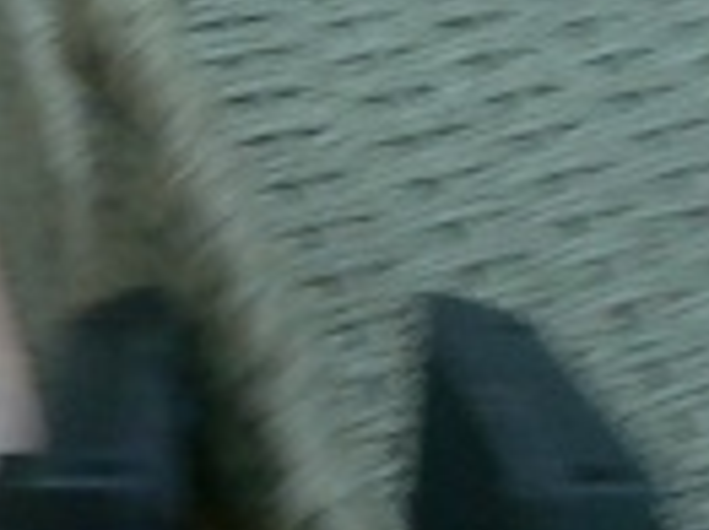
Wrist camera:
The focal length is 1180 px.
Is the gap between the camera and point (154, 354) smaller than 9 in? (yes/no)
Yes
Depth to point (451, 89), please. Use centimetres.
Around 25.0 cm
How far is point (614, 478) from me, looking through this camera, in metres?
Around 0.080 m
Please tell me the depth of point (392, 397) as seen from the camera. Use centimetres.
Around 20.8 cm
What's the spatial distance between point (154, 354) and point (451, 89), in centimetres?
Around 16.6 cm
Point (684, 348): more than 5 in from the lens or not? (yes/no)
Yes
